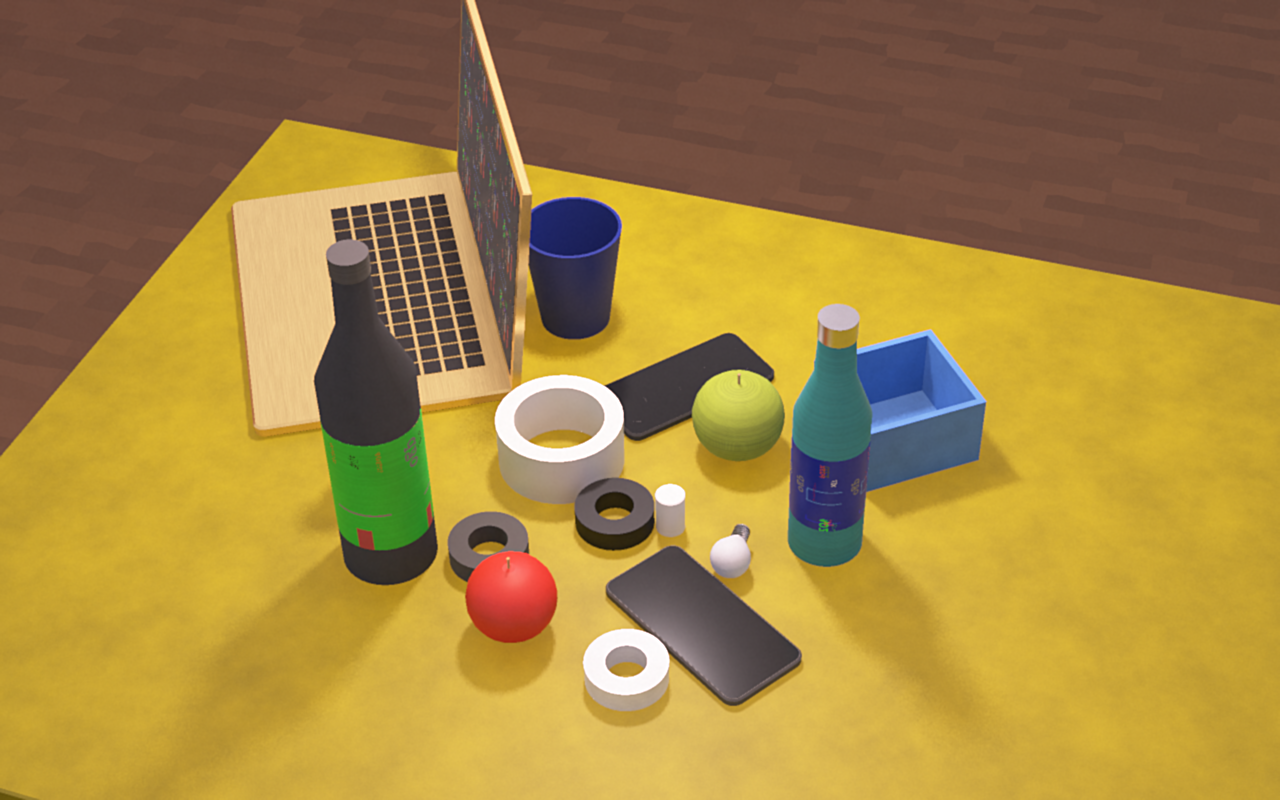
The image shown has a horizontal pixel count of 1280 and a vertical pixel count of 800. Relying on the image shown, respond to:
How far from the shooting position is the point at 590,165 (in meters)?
3.349

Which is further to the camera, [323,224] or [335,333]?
[323,224]

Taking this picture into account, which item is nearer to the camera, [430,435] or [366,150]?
[430,435]

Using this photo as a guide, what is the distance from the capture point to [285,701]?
4.872ft

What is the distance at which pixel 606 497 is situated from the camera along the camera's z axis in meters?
1.621

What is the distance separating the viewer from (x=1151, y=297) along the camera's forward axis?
1822 mm

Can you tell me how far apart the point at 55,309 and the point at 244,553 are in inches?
63.79

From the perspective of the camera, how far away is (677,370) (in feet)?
5.728

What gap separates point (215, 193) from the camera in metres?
3.309

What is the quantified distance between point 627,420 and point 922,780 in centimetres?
43.2

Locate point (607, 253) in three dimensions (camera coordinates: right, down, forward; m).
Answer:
(-0.028, -0.127, 1.730)

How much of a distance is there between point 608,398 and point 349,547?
0.832 ft

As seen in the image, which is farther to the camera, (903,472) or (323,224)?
(323,224)

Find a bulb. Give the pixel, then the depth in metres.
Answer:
(732, 553), 1.550 metres

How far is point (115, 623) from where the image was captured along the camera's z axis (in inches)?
60.89

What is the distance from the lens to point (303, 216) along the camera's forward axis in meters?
1.919

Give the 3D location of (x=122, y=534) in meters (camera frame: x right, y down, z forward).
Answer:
(-0.421, 0.109, 1.619)

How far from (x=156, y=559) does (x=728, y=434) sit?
18.56 inches
